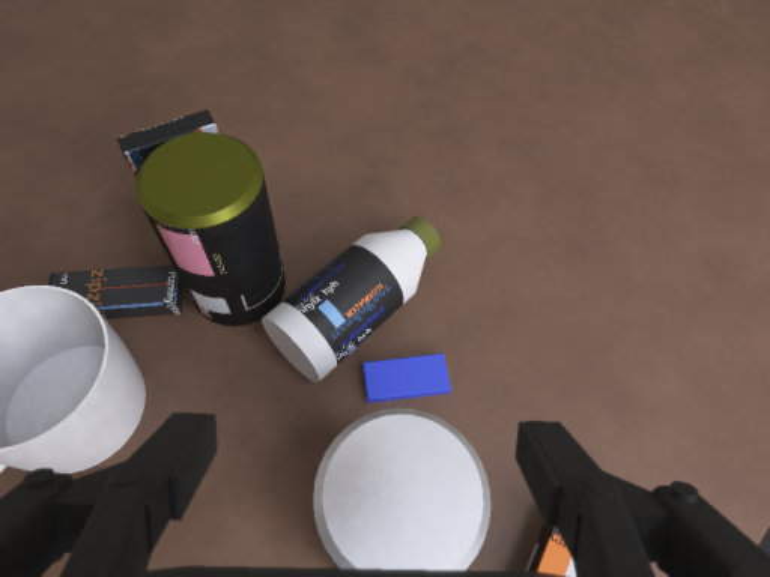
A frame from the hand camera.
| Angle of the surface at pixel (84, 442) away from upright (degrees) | 3 |
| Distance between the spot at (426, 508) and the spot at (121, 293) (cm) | 25.3 |
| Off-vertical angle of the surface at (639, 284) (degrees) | 90 |
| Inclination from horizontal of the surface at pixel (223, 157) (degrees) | 0 |
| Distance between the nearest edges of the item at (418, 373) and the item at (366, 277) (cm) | 1.1 |
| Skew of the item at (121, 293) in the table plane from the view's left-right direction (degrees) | 6 |
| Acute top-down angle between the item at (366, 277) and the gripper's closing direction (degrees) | 47 |
